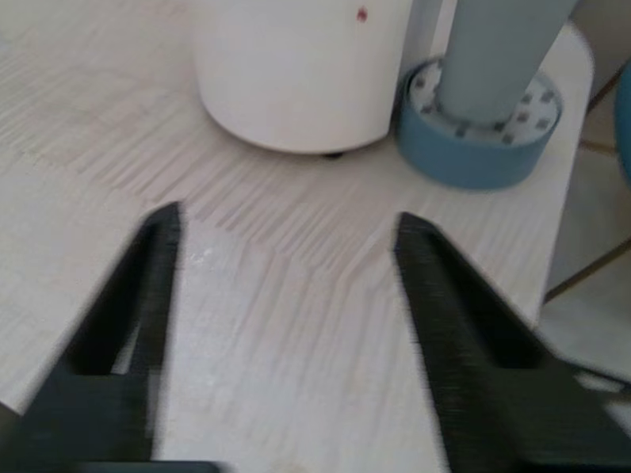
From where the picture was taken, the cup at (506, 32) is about 0.353 m away.
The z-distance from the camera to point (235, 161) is 0.458 m.
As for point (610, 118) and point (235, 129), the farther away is point (610, 118).
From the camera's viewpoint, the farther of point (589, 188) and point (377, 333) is point (589, 188).
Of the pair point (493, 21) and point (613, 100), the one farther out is point (613, 100).
